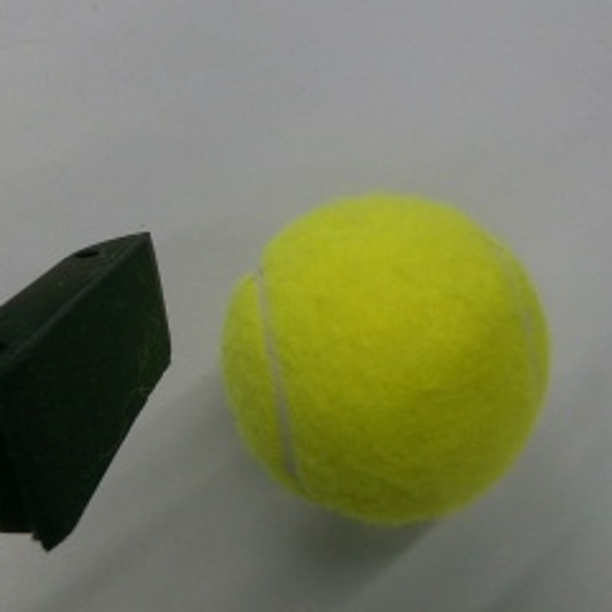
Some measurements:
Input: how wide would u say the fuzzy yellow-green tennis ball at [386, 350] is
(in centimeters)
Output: 5.7 centimeters
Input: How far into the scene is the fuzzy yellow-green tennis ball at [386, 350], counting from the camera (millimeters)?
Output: 86 millimeters
